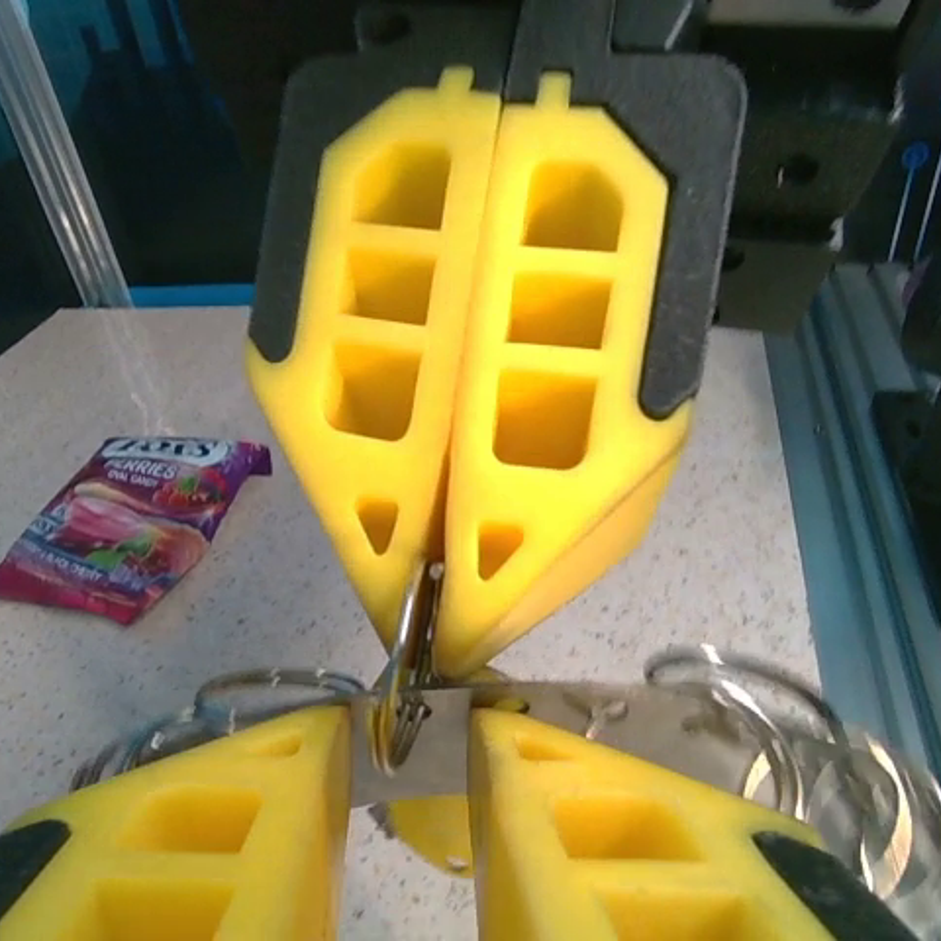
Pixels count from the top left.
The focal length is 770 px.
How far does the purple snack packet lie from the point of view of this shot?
Approximately 46 centimetres.
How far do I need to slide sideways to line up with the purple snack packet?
Roughly 17 centimetres to the left.
